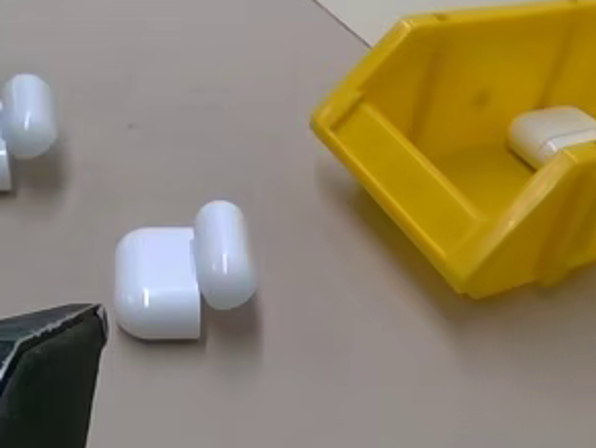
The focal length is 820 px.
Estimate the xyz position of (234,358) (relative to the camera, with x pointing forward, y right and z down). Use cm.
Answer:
(28.2, -2.2, 4.7)

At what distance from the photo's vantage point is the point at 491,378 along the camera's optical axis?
0.949 ft

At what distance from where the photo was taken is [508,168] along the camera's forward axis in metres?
0.398

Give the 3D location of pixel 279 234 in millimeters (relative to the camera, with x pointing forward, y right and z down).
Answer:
(336, -7, 5)

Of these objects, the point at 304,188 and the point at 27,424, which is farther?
the point at 304,188

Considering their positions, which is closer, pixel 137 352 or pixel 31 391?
pixel 31 391

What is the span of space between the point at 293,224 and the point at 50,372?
0.265 meters

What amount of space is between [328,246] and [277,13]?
0.718ft

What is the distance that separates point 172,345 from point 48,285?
0.053 m

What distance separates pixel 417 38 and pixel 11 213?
0.601 feet

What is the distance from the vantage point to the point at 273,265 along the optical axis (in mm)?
321

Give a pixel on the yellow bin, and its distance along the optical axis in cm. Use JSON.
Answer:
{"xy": [561, 184], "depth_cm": 28.4}

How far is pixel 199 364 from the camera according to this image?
27.8 centimetres

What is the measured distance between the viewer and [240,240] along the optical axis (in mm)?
288

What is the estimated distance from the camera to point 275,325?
297 mm

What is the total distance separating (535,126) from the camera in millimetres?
400

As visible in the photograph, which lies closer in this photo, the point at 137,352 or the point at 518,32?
the point at 137,352

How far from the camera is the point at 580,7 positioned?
0.401 m
